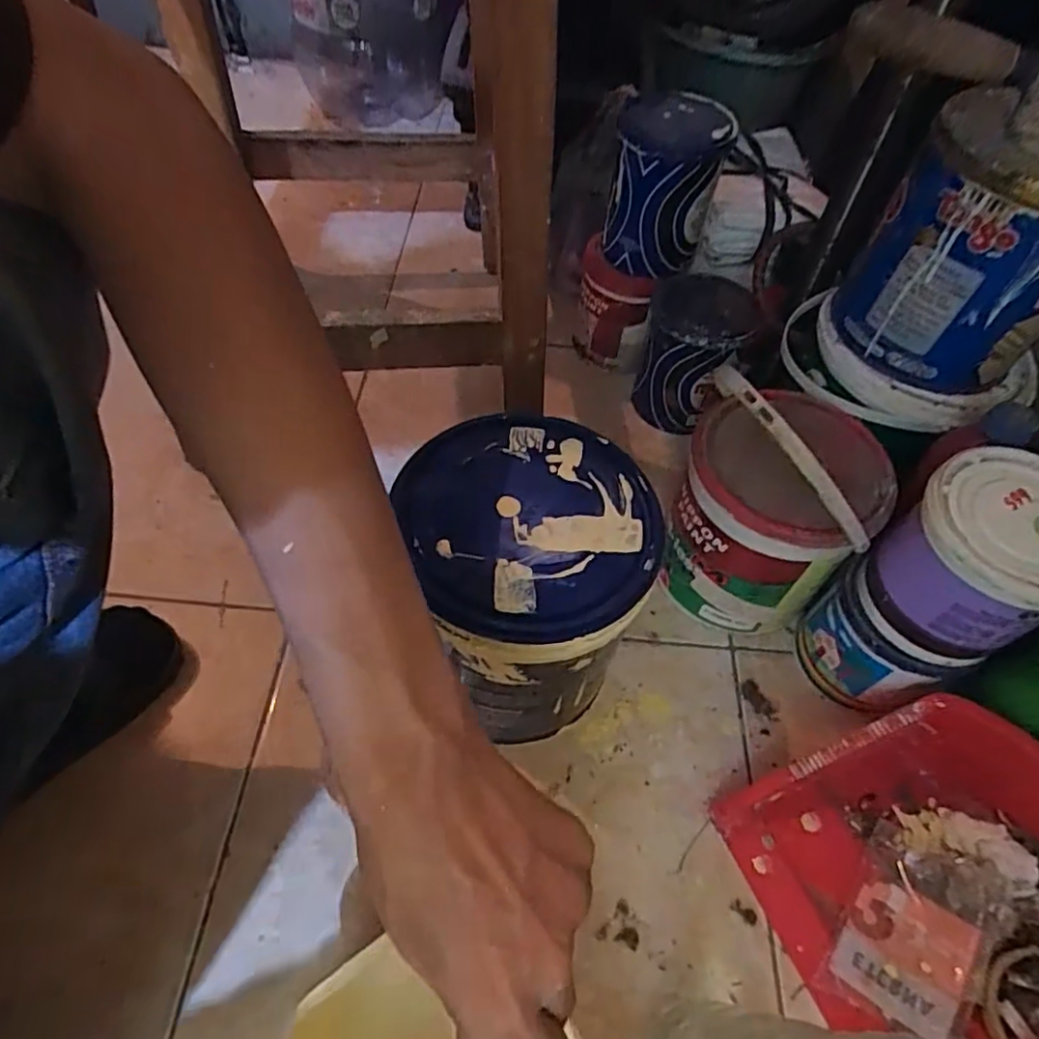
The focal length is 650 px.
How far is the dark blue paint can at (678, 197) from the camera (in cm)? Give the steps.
Endpoints: (690, 92), (624, 273)
Real size ≈ 19.4 cm
Apparent size = √((690 − 624)² + (273 − 92)²) = 193 px
Depth = focal length × real size ÷ apparent size = 650 × 19.4 ÷ 193 = 65.3 cm
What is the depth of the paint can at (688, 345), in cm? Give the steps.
Endpoints: (728, 279), (638, 416)
Real size ≈ 18.1 cm
Apparent size = √((728 − 638)² + (416 − 279)²) = 164 px
Depth = focal length × real size ÷ apparent size = 650 × 18.1 ÷ 164 = 71.7 cm
